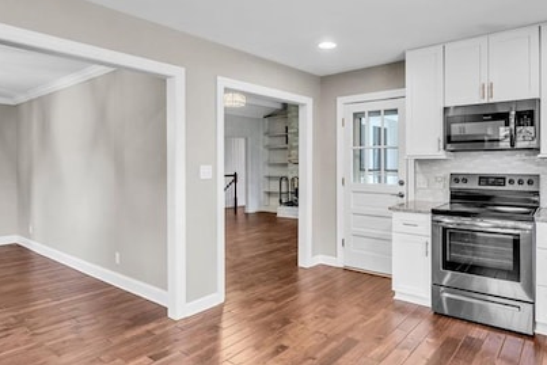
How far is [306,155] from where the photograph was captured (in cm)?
465

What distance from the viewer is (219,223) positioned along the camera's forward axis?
366 centimetres

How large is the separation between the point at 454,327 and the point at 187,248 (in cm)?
235

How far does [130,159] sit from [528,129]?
151 inches

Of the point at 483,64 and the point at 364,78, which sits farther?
the point at 364,78

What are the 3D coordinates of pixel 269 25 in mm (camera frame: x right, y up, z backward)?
(-15, 1319, -3031)

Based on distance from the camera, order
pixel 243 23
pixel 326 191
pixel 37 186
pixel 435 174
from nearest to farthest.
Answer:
pixel 243 23 → pixel 435 174 → pixel 326 191 → pixel 37 186

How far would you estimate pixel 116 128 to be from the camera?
4.27 meters

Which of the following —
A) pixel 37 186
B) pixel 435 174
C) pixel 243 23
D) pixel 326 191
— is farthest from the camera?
pixel 37 186

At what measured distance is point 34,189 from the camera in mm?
6230

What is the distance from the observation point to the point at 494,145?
3.01 meters

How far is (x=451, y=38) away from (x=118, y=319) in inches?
153

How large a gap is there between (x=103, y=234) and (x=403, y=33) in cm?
389

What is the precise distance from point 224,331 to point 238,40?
2.55 meters

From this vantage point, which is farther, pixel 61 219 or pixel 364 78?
pixel 61 219

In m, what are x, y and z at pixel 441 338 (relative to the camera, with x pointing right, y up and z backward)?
(1.30, -1.19, -2.69)

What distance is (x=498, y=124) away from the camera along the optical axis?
2.99 metres

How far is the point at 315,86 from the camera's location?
185 inches

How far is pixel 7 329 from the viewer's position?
3344 mm

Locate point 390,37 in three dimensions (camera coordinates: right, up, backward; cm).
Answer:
(109, 135, -321)

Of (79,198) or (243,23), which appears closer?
(243,23)

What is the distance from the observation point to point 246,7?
271 cm

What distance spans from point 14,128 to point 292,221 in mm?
5422
